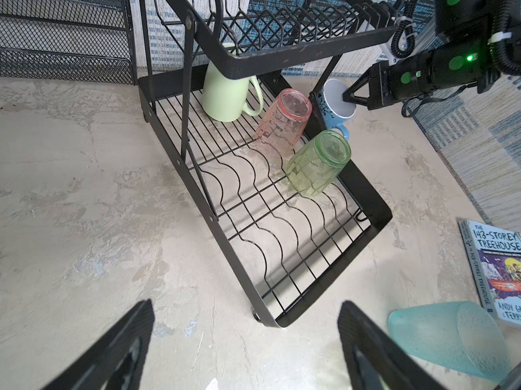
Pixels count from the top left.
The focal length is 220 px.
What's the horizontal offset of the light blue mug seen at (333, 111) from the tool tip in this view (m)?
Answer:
right: 0.163
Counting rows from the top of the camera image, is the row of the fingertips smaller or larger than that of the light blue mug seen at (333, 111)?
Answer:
larger
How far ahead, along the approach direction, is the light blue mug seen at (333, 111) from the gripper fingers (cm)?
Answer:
36.4
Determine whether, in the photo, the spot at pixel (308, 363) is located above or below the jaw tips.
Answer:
below
